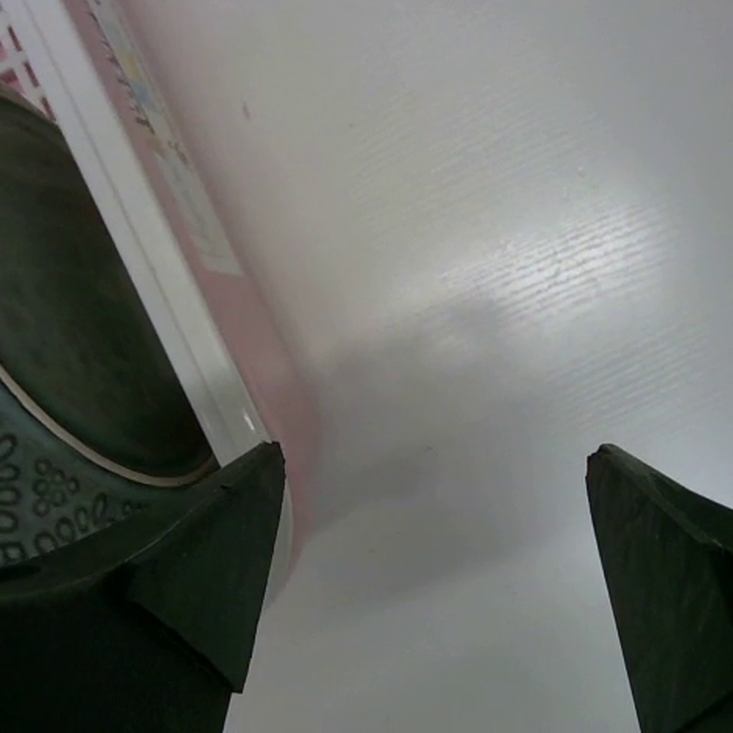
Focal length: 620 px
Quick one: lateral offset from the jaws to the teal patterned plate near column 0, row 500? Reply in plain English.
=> Estimate: 4 inches left.
